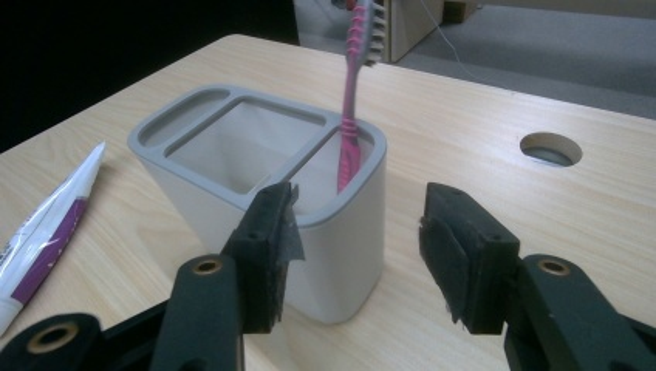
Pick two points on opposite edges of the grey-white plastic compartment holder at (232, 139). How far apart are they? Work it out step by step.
Real size ≈ 16.7 cm
Opposite edges: (168, 105), (382, 249)
Apparent size = √((382 - 168)² + (249 - 105)²) = 258 px
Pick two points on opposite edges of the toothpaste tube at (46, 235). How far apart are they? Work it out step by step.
Real size ≈ 3.5 cm
Opposite edges: (27, 221), (63, 247)
Apparent size = √((63 - 27)² + (247 - 221)²) = 44 px
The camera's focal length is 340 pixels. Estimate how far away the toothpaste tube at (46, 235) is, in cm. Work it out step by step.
Depth = focal length × real size / apparent size = 340 × 3.5 / 44 = 27.0 cm
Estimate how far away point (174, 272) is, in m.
0.265
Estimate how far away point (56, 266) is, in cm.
28.4
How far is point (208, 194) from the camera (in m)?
0.161
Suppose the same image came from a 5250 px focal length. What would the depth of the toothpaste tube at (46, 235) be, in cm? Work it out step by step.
Depth = focal length × real size / apparent size = 5250 × 3.5 / 44 = 417.6 cm
